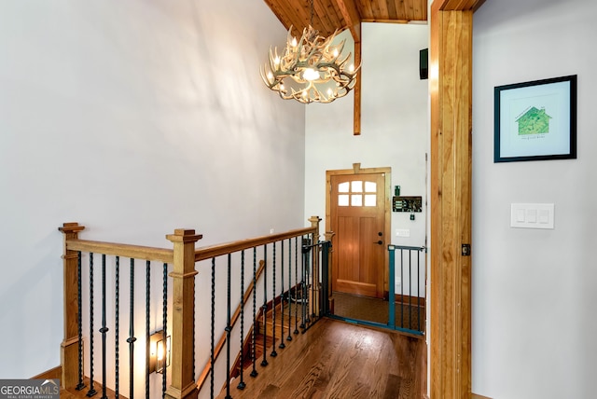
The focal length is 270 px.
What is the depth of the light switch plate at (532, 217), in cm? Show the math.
Edges: (510, 216), (554, 216)
Actual size ~ 21.6 cm
Apparent size = 554 - 510 = 44 px
Depth = focal length * actual size / apparent size = 270 * 21.6 / 44 = 132.5 cm
